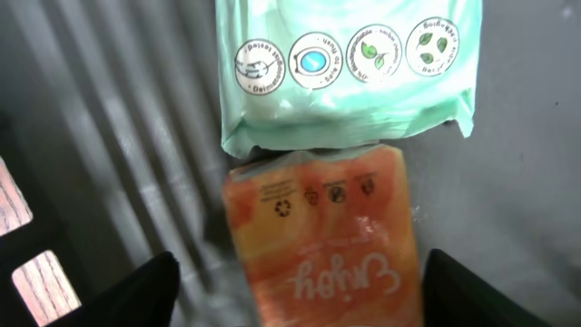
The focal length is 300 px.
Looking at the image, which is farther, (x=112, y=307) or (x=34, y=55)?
(x=34, y=55)

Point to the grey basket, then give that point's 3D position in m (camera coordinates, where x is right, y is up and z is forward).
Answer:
(108, 136), at (-0.065, 0.010, 0.103)

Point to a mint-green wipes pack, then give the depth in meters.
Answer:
(345, 67), 0.081 meters

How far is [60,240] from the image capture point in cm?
10.6

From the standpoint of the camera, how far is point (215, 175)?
0.352 feet

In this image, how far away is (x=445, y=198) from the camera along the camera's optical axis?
11.1 cm

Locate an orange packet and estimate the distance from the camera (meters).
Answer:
(323,237), 0.079 meters

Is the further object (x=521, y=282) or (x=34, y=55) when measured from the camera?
(x=521, y=282)

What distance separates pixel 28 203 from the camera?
10.2cm

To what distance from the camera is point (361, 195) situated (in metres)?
0.078

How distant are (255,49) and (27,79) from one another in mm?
80

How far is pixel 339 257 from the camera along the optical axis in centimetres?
7.9

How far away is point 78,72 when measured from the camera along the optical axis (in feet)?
0.325

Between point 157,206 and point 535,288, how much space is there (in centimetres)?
15.3

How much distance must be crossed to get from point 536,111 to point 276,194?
0.323ft

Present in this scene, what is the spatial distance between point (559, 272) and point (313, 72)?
0.418 feet

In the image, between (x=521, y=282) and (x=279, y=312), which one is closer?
(x=279, y=312)

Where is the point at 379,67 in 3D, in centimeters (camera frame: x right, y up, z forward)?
(2.4, 2.7, 8.1)

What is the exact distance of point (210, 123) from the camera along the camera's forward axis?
104mm

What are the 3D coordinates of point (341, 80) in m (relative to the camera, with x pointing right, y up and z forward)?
(0.014, 0.023, 0.082)
